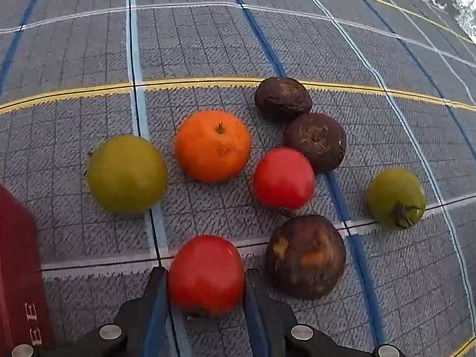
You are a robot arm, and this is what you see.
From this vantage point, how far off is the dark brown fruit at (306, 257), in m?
0.118m from the camera.
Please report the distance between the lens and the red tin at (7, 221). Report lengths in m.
I'd estimate 0.099m.
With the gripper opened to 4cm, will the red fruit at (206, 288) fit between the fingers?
yes
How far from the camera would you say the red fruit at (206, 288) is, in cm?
10.4cm.
